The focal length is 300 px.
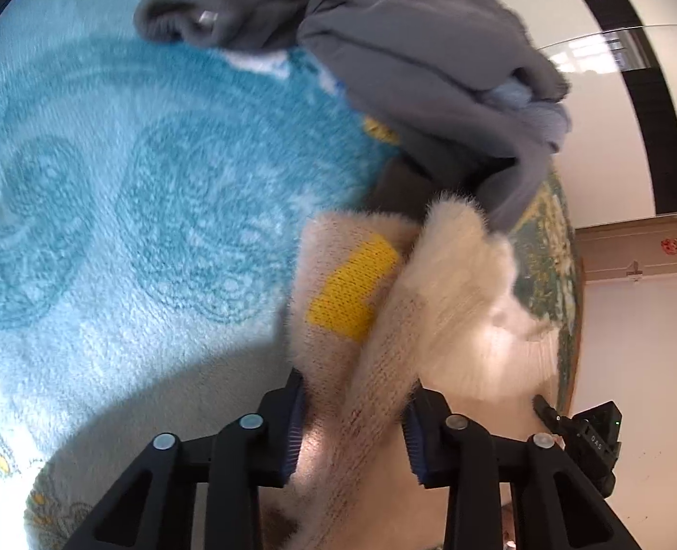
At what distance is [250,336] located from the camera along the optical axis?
5.93 inches

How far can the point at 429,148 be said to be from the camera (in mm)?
215

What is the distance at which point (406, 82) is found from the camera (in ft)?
0.611

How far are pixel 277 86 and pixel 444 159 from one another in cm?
14.1

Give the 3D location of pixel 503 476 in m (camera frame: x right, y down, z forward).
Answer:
(0.045, 0.055, 0.058)

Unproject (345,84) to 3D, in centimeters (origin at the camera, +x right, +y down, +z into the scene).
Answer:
(0.4, -16.2, 21.5)

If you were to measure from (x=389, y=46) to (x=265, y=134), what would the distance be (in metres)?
0.118

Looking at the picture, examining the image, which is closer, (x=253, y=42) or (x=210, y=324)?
(x=210, y=324)

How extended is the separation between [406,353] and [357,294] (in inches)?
1.23

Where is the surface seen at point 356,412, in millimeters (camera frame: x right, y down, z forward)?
(6, 48, 97)

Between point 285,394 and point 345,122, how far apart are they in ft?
0.674

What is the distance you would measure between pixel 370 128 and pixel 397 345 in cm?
19.8

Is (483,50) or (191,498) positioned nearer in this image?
(191,498)

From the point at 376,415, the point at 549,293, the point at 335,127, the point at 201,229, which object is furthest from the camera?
the point at 549,293

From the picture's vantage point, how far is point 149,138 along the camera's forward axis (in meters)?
0.127

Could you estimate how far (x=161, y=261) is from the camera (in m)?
0.127

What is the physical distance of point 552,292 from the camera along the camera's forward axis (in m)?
0.566

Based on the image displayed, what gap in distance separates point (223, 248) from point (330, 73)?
0.596ft

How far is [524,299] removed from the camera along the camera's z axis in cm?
41.5

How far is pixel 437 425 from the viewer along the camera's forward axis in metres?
0.077

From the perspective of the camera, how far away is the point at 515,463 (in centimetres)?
5.8

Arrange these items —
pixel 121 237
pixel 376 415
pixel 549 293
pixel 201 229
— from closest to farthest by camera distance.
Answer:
pixel 376 415
pixel 121 237
pixel 201 229
pixel 549 293

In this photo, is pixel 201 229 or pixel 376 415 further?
pixel 201 229
